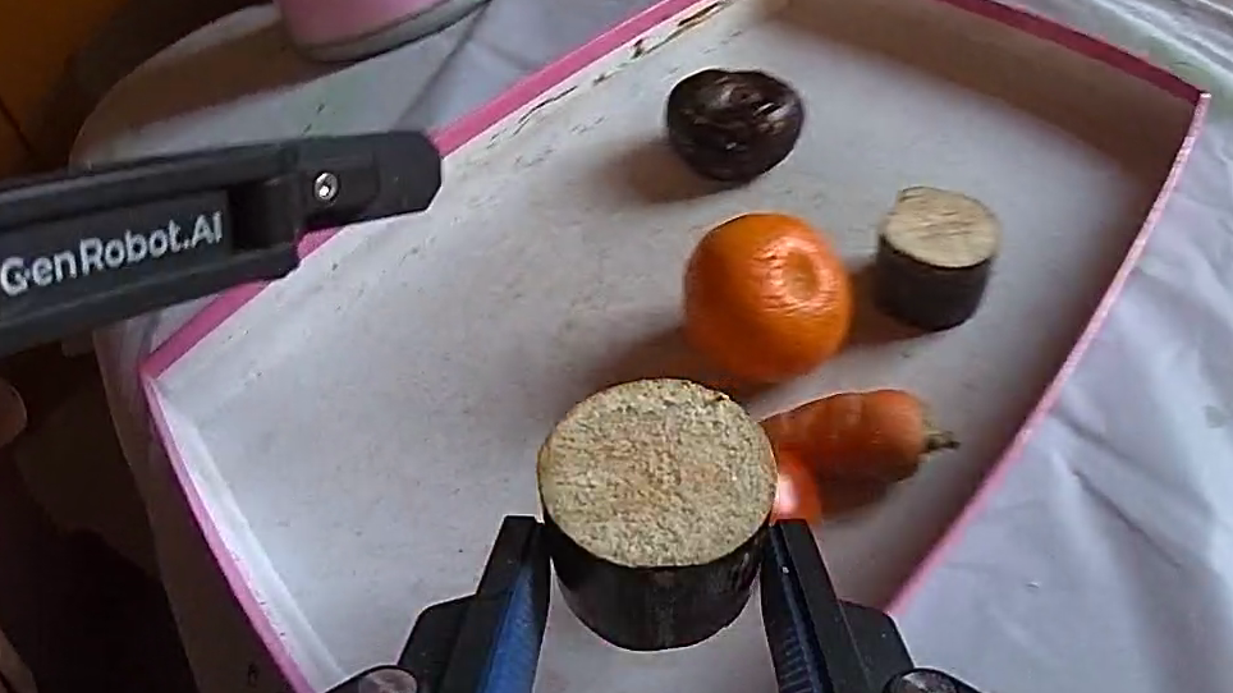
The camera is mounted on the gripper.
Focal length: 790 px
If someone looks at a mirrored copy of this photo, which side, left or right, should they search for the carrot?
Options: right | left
left
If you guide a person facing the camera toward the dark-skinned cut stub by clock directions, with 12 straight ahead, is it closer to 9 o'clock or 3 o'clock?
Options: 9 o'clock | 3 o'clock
9 o'clock
